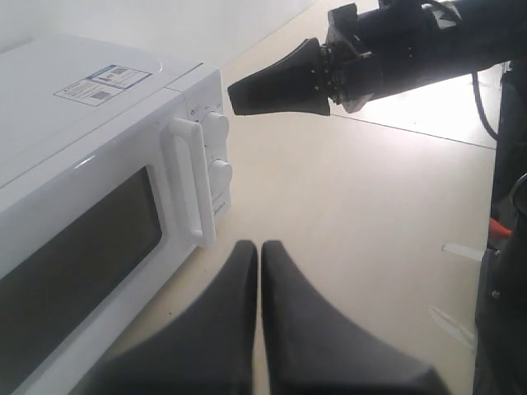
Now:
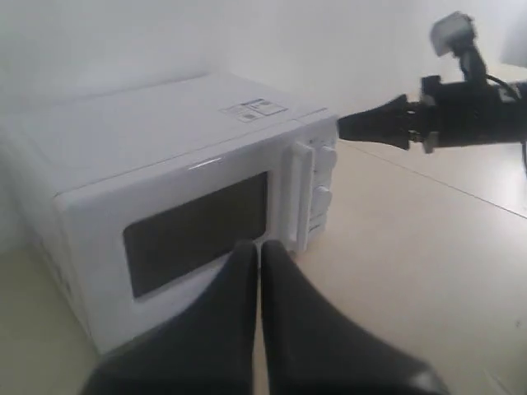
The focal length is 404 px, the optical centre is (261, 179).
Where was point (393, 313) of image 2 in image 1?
[325, 280]
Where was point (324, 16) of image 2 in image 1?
out of view
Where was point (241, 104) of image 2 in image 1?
[86, 79]
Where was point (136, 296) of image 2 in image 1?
out of view
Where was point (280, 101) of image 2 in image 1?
[139, 65]
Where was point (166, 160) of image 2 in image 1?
out of view
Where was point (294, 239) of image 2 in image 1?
[199, 233]
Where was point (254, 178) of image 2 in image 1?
[130, 181]
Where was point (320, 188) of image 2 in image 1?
[216, 162]
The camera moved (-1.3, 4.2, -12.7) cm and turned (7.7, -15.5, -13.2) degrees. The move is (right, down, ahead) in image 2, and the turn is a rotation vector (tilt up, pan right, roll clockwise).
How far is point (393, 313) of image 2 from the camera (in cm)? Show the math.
In image 1: (325, 280)
Lens distortion: small
Corrected for the turn = (325, 280) rotated by (-7.7, 15.5, 13.2) degrees = (415, 378)
Disparity in y = 378 - 313 = 65 px
Pixels from centre = 378 - 179 = 199 px
Depth = (focal length * move down - pixels from centre * move ahead) / disparity = (404 * 4.2 - 199 * (-12.7)) / 65 = (1696.8 - (-2527.3)) / 65 = 4224.1 / 65 = 65.0 cm
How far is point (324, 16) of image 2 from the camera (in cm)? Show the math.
In image 1: out of view, so can't triangulate
Depth ~ 100.6 cm
